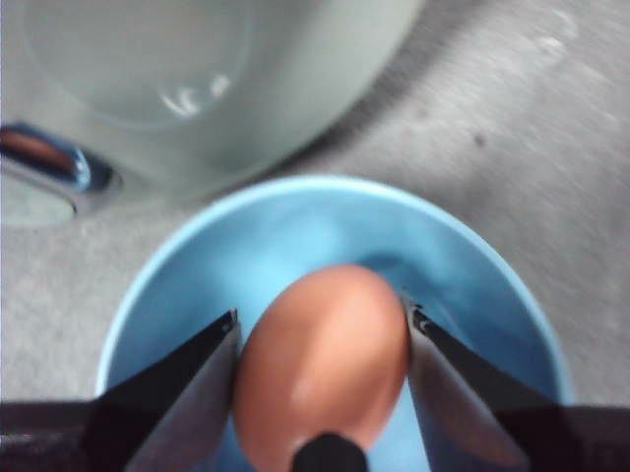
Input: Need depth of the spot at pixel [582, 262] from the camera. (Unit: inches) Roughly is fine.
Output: I'd estimate 6 in.
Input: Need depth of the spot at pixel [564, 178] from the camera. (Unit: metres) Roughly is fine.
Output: Somewhere near 0.17 m.
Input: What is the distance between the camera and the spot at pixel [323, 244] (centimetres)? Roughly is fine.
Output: 15 cm or so.
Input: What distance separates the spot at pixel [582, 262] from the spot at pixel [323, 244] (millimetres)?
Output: ~96 mm
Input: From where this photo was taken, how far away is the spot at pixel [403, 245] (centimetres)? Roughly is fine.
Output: About 14 cm from the camera.
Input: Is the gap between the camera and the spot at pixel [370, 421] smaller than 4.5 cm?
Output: Nope
